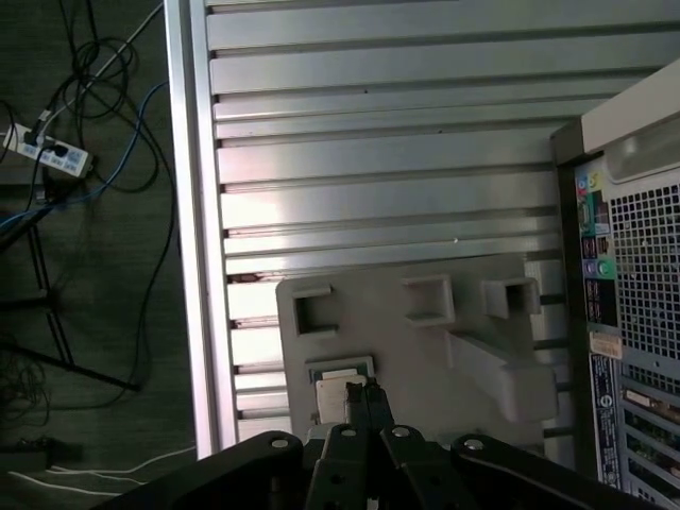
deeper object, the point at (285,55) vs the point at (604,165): the point at (285,55)
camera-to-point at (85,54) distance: 119.6 cm
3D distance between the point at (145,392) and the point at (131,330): 18.0 cm
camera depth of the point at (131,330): 119.5 cm
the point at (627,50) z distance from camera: 37.1 cm
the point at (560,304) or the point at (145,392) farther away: the point at (145,392)
